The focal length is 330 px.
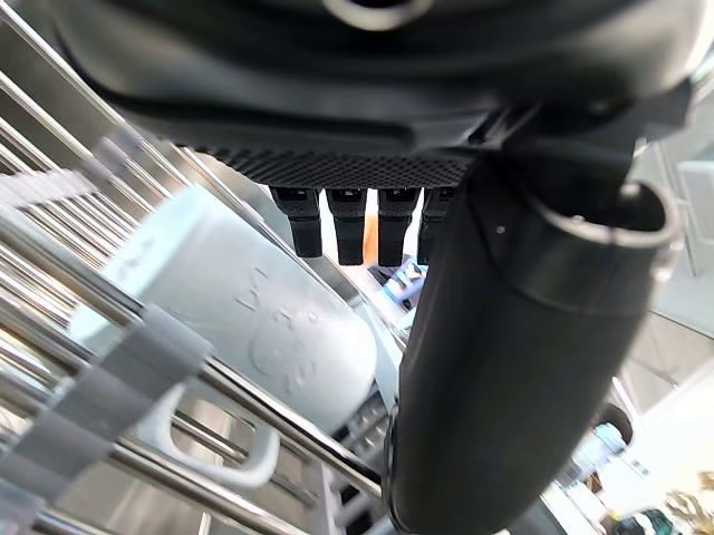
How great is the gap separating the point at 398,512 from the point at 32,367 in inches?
3.89

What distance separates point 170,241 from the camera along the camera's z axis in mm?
123

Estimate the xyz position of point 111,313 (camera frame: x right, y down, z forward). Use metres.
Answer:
(-0.067, 0.008, 0.085)

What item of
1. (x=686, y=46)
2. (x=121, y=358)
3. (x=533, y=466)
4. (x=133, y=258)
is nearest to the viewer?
(x=686, y=46)

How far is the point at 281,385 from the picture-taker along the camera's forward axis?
0.15 m

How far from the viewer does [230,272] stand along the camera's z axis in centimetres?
13.0

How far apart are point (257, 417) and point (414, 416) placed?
6.9 centimetres

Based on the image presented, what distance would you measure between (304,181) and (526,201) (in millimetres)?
50

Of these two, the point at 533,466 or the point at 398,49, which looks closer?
the point at 398,49

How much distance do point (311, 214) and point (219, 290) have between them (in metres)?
0.05

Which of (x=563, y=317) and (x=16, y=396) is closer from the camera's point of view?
(x=563, y=317)

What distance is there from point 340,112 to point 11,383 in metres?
0.10

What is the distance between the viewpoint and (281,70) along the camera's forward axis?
0.132ft

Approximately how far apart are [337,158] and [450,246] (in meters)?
0.03

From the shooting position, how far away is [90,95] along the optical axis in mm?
257

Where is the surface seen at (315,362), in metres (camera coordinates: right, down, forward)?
(-0.027, 0.038, 0.156)

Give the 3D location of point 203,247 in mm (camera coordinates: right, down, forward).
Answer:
(-62, -13, 123)

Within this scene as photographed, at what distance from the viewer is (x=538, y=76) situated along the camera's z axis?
0.04 m

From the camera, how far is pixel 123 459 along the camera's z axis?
0.08 metres

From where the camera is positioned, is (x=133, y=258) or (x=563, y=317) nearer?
(x=563, y=317)

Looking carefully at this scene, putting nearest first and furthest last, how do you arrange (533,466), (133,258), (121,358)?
(533,466) → (121,358) → (133,258)

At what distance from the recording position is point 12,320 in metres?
0.08

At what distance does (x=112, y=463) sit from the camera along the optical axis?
8.3 centimetres
